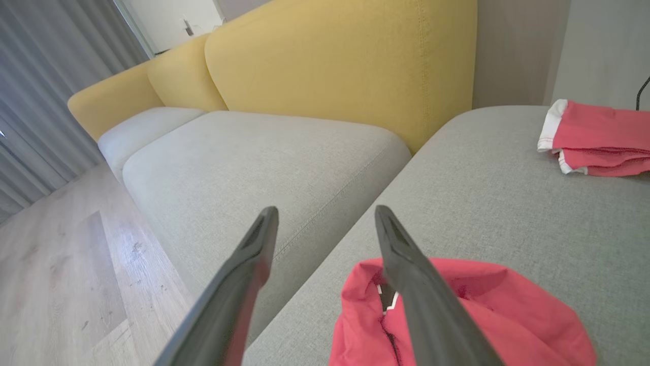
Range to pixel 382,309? The depth is 202 mm.
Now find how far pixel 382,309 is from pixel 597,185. Close to 307 mm.
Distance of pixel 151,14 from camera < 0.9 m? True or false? false
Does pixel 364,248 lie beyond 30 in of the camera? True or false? false
